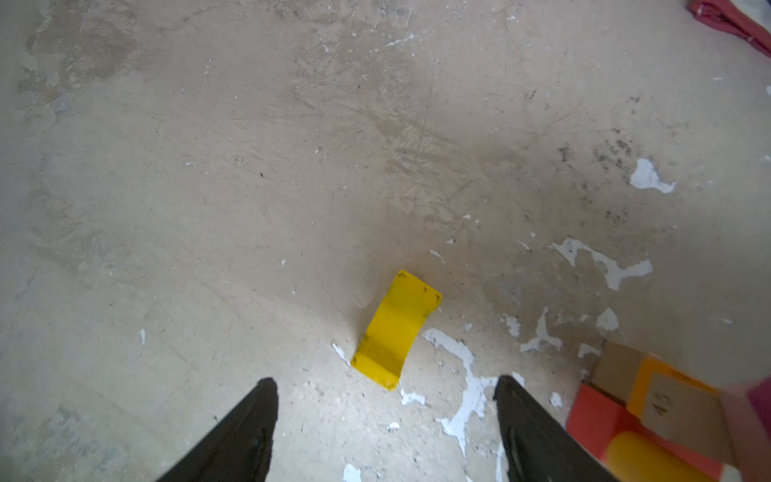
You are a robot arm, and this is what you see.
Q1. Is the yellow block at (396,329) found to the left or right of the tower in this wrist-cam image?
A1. left

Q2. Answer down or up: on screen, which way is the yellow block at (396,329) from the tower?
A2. up

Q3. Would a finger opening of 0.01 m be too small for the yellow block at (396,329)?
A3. yes

